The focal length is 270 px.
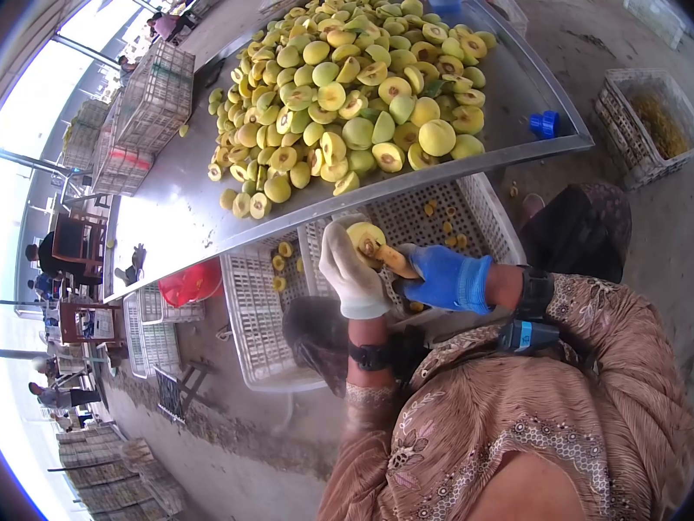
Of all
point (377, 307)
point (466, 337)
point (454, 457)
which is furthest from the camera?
point (466, 337)

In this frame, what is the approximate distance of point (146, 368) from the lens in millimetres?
1052

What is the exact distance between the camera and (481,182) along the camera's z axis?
49.9cm

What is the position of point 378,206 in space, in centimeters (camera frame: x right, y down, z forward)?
(10.8, -18.3, 89.2)

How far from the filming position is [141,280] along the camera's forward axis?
2.921 feet

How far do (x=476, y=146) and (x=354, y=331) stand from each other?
1.178 feet

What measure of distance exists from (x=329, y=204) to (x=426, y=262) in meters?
0.253

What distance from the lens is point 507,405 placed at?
7.81 inches

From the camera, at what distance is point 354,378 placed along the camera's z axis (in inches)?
13.09

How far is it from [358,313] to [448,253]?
122 millimetres

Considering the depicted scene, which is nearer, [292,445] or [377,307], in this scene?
[377,307]

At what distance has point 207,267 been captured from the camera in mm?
963

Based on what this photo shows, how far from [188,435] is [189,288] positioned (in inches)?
43.24

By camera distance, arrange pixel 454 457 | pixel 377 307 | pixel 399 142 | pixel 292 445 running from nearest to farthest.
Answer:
pixel 454 457
pixel 377 307
pixel 399 142
pixel 292 445

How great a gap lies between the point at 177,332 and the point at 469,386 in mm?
1602

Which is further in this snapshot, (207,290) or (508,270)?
(207,290)

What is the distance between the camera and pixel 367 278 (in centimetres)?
28.8

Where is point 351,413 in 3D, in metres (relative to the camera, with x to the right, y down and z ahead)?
(0.004, 0.207, 0.320)

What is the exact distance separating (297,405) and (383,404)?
80.3 centimetres

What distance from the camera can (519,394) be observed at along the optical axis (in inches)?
7.69

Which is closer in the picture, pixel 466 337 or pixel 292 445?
pixel 466 337

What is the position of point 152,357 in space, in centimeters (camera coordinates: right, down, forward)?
(-109.0, 53.9, 111.9)

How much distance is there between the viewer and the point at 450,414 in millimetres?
238
